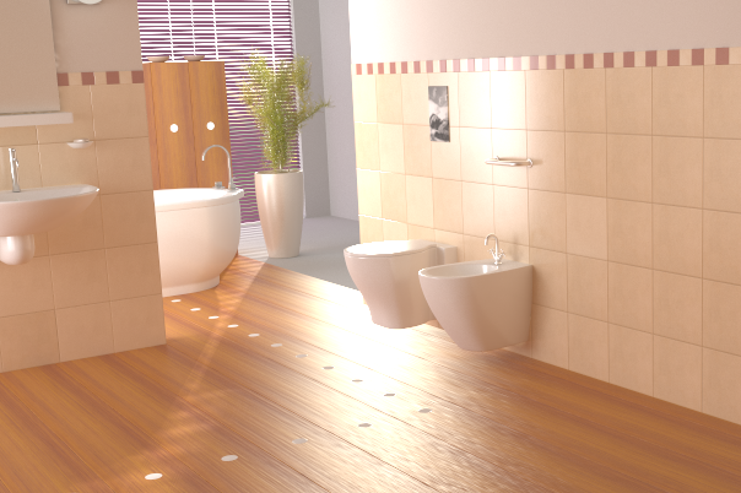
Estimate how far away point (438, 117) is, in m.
5.482
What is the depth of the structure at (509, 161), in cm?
501.0
